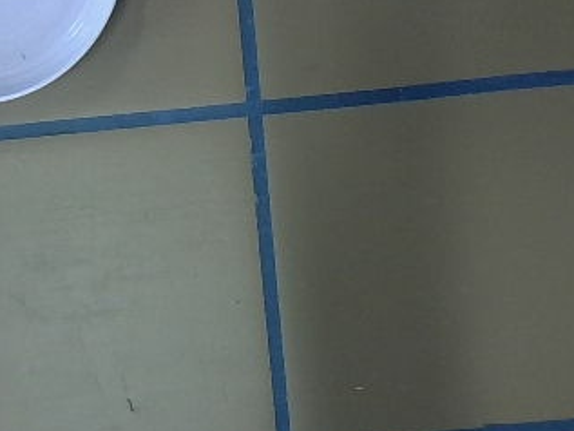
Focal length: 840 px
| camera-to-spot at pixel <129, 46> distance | 21 inches. |
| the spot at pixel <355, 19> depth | 22 inches. |
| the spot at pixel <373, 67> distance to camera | 22 inches. |
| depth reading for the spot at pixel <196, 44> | 21 inches. |
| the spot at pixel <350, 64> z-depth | 22 inches. |
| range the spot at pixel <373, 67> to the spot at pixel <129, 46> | 6 inches. |
